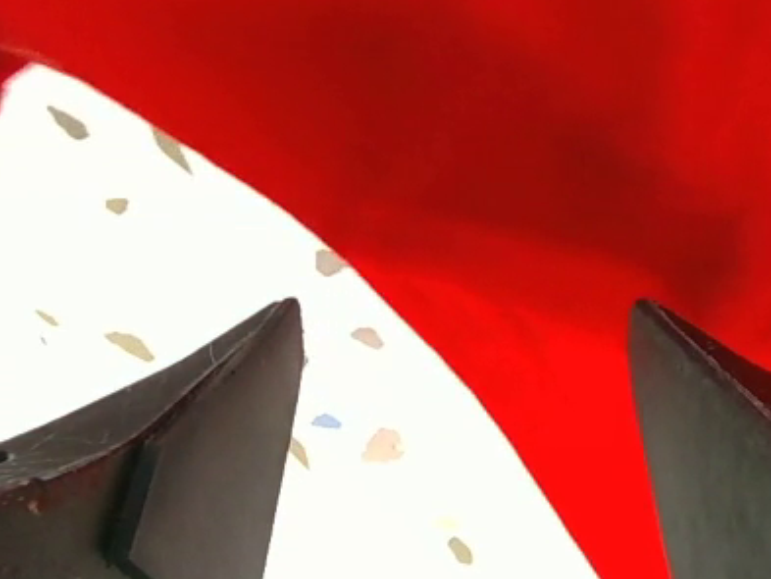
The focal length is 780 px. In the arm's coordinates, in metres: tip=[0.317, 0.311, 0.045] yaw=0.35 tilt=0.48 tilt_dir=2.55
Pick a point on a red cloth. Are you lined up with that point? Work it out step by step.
Red cloth: at (569, 28)
Going straight down, the gripper lands at: (492, 265)
Offset right in the image ≈ 0.014 m
Offset up in the image ≈ 0.052 m
Image right, in the arm's axes = (cos(yaw), sin(yaw)) = (cos(0.35), sin(0.35)) = (0.939, 0.343)
Image up, in the arm's axes = (-sin(yaw), cos(yaw)) = (-0.343, 0.939)
Move = offset right × image right + offset up × image up = 0.014 × (0.939, 0.343) + 0.052 × (-0.343, 0.939) = (-0.005, 0.054) m
Target = tip + move = (0.317, 0.311) + (-0.005, 0.054) = (0.312, 0.365) m
Length of the move = √((-0.005)² + 0.054²) = 0.054 m
Lined up (within 0.02 m)? 0.054 ≥ 0.02, so no
